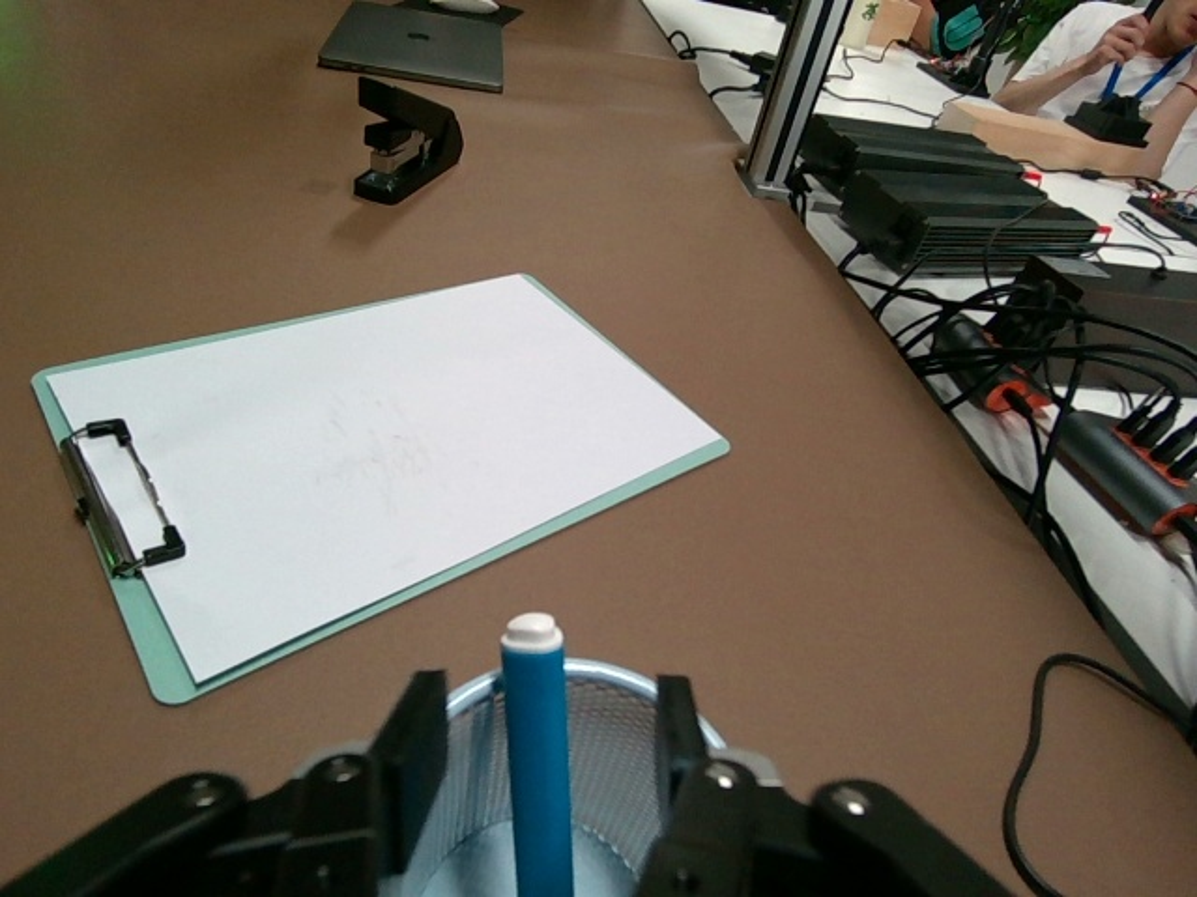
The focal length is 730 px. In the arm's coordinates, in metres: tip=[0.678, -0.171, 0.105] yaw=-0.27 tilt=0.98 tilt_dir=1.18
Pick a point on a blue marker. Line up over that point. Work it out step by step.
Blue marker: at (539, 767)
Where the gripper would land: (555, 715)
Error right in the image ≈ -0.002 m
Error up in the image ≈ -0.011 m
Image right, in the arm's axes = (cos(yaw), sin(yaw)) = (cos(-0.27), sin(-0.27)) = (0.964, -0.267)
Image up, in the arm's axes = (-sin(yaw), cos(yaw)) = (0.267, 0.964)
Move = error right · image right + error up · image up = -0.002 · (0.964, -0.267) + (-0.011) · (0.267, 0.964) = (-0.005, -0.010) m
New position = tip + move = (0.678, -0.171) + (-0.005, -0.010) = (0.673, -0.181) m
Length of the move = √((-0.005)² + (-0.010)²) = 0.011 m
Lined up before moving (within 0.02 m)? 0.011 < 0.02, so yes
